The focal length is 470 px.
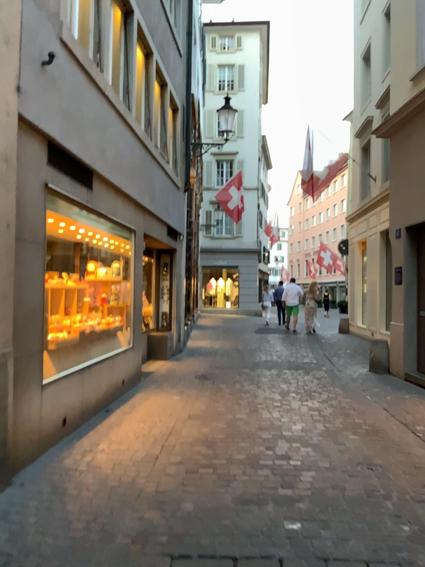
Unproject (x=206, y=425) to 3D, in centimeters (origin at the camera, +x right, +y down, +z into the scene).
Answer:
(-6, 147, 472)

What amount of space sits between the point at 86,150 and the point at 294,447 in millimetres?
3349

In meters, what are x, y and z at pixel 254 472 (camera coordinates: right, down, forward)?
(0.32, 1.46, 3.55)

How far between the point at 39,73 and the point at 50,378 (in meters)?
2.42

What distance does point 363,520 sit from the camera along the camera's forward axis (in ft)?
9.18

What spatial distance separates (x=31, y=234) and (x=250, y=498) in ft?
7.63

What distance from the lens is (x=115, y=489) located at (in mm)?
3203

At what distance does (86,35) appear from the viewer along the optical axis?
14.9 feet

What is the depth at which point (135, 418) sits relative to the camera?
4.82 m

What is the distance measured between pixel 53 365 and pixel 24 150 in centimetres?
187

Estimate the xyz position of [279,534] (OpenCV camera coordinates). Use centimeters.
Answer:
(38, 143, 265)

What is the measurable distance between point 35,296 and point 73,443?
1418mm

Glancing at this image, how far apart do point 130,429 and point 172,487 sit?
1297mm

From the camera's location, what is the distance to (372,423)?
482cm

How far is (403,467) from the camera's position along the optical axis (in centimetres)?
369

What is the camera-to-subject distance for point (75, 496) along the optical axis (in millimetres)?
3055

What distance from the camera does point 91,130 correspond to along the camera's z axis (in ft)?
15.4

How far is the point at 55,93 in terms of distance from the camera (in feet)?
12.8
